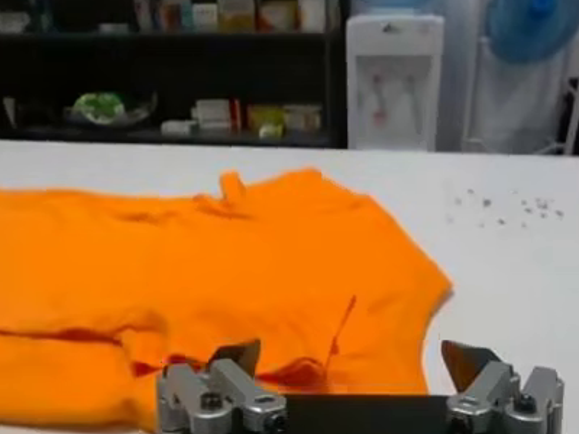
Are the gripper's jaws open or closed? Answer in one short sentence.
The gripper is open, with its two jaws held wide apart.

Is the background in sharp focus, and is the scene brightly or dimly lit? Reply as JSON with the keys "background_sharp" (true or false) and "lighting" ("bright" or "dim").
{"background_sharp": false, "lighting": "bright"}

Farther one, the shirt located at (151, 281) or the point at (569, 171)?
the point at (569, 171)

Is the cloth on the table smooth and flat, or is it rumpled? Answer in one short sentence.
It is spread out but rumpled, with creases and folds.

